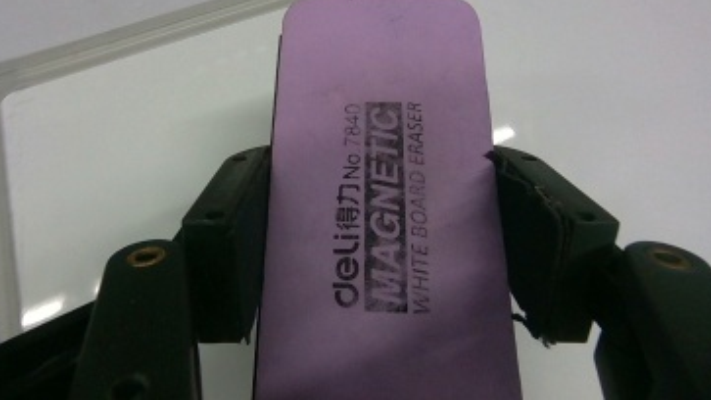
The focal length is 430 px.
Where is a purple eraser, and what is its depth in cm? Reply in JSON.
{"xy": [386, 324], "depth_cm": 7.6}
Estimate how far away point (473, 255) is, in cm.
8.0
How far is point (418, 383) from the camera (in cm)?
7.3
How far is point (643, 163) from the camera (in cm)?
17.1
